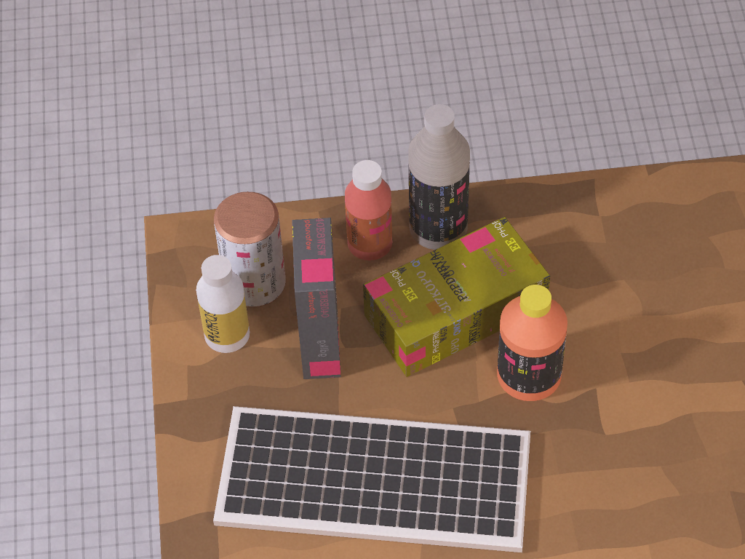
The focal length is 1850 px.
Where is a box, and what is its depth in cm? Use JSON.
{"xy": [316, 298], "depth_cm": 178.1}
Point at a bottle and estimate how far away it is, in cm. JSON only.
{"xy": [532, 345], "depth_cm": 180.1}
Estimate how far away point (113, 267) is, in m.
3.151
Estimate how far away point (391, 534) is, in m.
1.785
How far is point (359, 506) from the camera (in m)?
1.802
